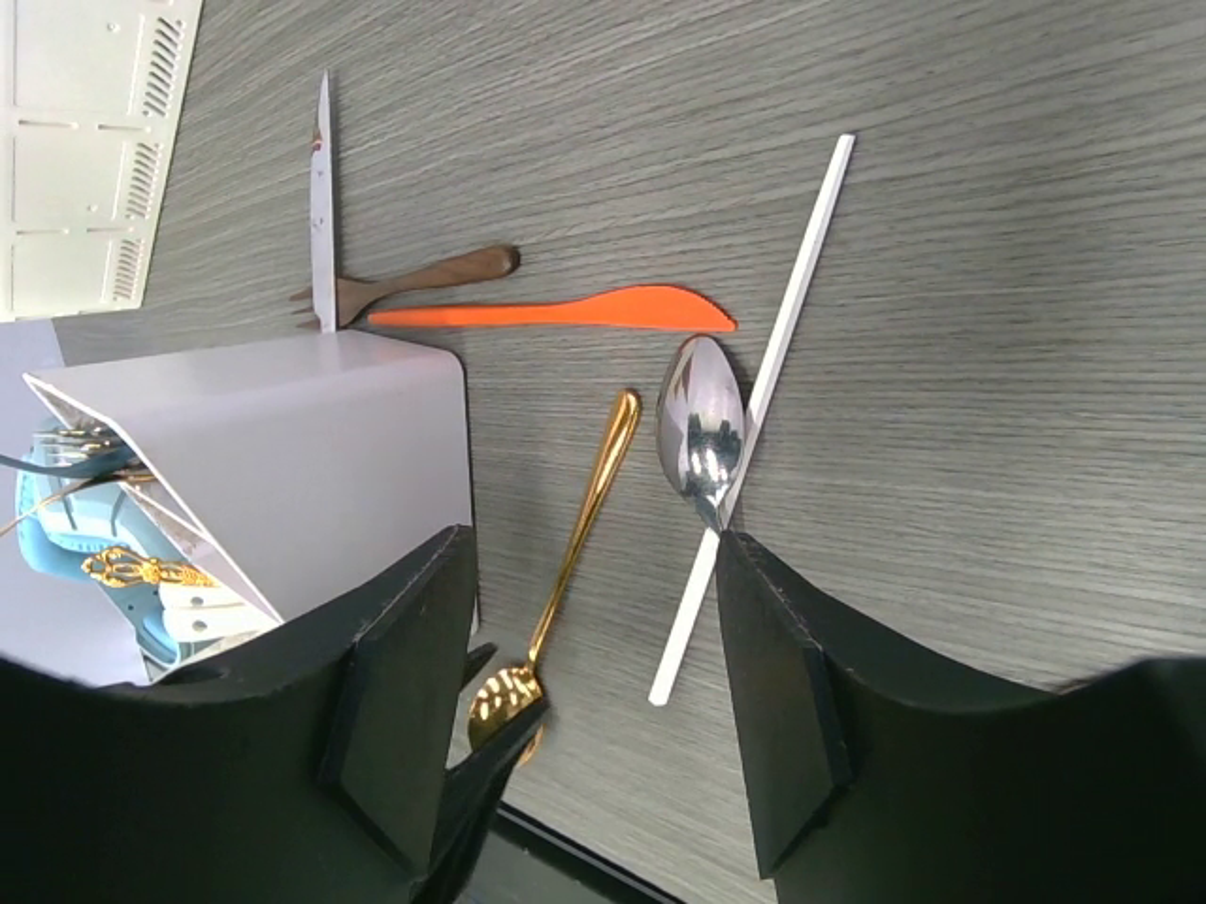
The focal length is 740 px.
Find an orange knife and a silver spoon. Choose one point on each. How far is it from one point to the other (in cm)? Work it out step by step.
Orange knife: pixel (566, 307), depth ≈ 26.8 cm
Silver spoon: pixel (701, 424), depth ≈ 23.4 cm
Gap in the image plane ≈ 6.3 cm
Depth gap = 26.8 - 23.4 = 3.4 cm
Distance = √(gap in the image plane² + depth gap²) = √(6.3² + 3.4²) = 7.2 cm
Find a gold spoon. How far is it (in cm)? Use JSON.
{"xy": [586, 518], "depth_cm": 28.9}
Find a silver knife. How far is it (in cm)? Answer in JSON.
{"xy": [325, 198], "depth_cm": 34.2}
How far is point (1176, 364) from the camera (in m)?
0.160
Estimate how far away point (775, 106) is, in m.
0.202
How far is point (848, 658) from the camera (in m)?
0.081
